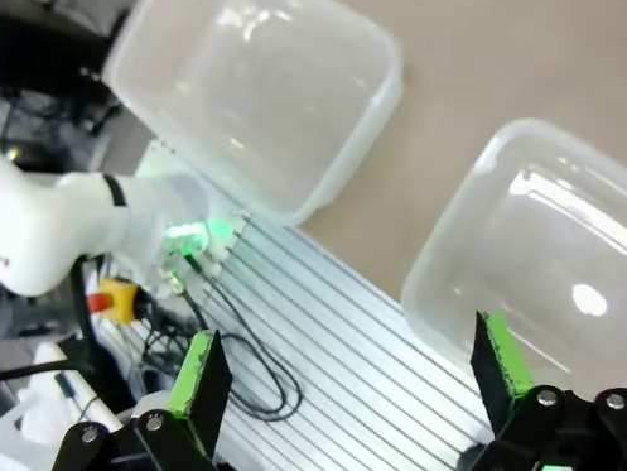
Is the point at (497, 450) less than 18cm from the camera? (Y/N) Y.
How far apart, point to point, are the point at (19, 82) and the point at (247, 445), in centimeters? The 3D distance between the point at (19, 82) and the point at (247, 445) comes to 143.2cm.
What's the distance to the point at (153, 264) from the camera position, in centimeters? The camera sees the point at (153, 264) at a depth of 69.6cm.
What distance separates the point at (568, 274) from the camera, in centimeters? From the viewpoint of this photo, the point at (568, 274) is 40.0cm away.
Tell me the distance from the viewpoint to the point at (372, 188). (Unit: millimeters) In camera coordinates, the point at (372, 188) has a depth of 481mm.
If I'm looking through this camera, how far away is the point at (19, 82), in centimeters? From the lens, the point at (19, 82) is about 133.5cm away.
